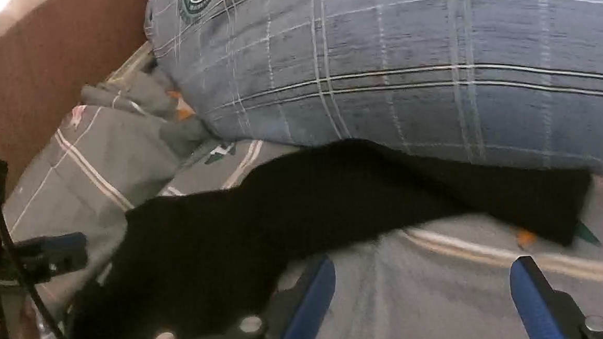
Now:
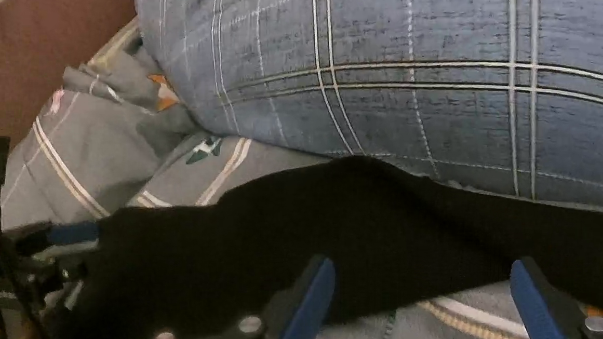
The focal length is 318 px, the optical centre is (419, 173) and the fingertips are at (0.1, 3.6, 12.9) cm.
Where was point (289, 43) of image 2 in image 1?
[294, 62]
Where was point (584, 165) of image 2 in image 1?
[518, 135]
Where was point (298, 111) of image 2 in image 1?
[302, 114]
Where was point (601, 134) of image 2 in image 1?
[527, 110]
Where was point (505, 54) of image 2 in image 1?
[449, 59]
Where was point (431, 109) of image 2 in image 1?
[402, 104]
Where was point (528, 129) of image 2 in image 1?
[472, 112]
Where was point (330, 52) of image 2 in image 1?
[326, 67]
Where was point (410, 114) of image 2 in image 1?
[386, 109]
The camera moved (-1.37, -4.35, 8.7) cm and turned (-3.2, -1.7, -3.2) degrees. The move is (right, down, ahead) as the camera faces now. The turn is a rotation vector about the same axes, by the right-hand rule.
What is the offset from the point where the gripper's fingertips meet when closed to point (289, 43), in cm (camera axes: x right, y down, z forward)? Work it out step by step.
In image 1: (294, 62)
Lens distortion: large, but it mostly cancels out here
With the camera's turn undone = (294, 62) rotated by (3.2, 1.7, 3.2) degrees = (309, 36)
Shift in x = 309 - 289 = 20 px
Pixels from centre = 309 - 419 = -110 px
Depth = (focal length * move right - pixels from centre * move ahead) / shift = (318 * (-1.37) - (-110) * 8.7) / 20 = (-435.66 - (-957)) / 20 = 521.34 / 20 = 26.1 cm
Right of the camera ≈ -12.2 cm
Down from the camera ≈ -12.1 cm
From the fingertips = (right, down, depth) - fingertips = (-12.2, -12.1, 26.1) - (0.1, 3.6, 12.9) = (-12.3, -15.7, 13.2) cm
Would the fingertips close on that exact spot? no
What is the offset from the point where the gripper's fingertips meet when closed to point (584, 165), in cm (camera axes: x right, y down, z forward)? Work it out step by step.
In image 1: (518, 135)
Lens distortion: too large to triangulate
Depth by eye ≈ 22.2 cm
Right of the camera ≈ 12.7 cm
Down from the camera ≈ -0.6 cm
From the fingertips = (right, down, depth) - fingertips = (12.7, -0.6, 22.2) - (0.1, 3.6, 12.9) = (12.6, -4.2, 9.3) cm
Would the fingertips close on that exact spot? no
